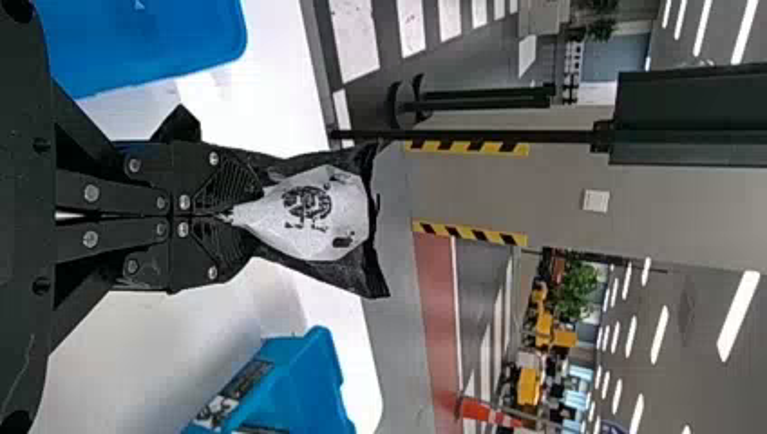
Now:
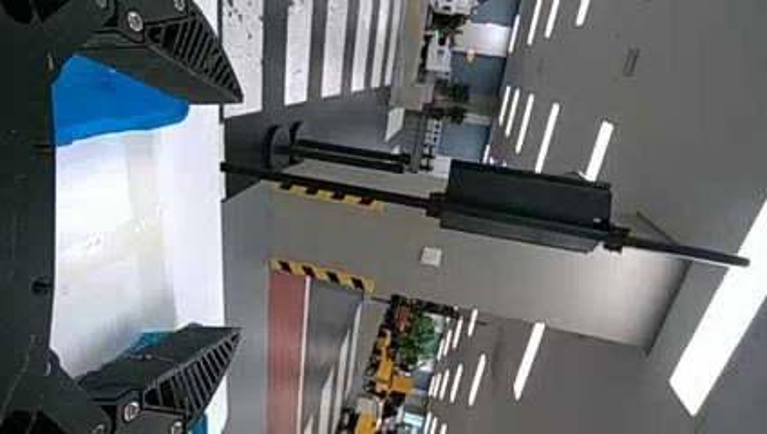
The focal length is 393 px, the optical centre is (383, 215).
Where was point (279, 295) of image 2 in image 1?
[425, 257]
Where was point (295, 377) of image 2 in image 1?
[452, 333]
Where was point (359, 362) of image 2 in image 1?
[515, 317]
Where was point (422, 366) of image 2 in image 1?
[585, 318]
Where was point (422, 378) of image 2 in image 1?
[586, 331]
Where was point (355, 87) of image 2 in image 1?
[477, 22]
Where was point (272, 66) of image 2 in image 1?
[383, 17]
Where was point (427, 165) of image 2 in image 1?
[570, 97]
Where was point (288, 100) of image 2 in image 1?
[406, 52]
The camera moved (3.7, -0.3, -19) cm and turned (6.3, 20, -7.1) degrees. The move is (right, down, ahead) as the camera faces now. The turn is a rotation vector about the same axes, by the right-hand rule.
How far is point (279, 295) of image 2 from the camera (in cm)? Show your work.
In image 1: (425, 257)
Lens distortion: small
With the camera's turn undone = (425, 257) rotated by (-6.3, -20, 7.1) degrees = (277, 300)
Disparity in y = 300 − 295 = 5 px, too small to triangulate
Estimated depth ≈ 330.9 cm
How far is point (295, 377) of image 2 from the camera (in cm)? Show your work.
In image 1: (452, 333)
Lens distortion: small
With the camera's turn undone = (452, 333) rotated by (-6.3, -20, 7.1) degrees = (295, 383)
Disparity in y = 383 − 377 = 6 px, too small to triangulate
Estimated depth ≈ 428.3 cm
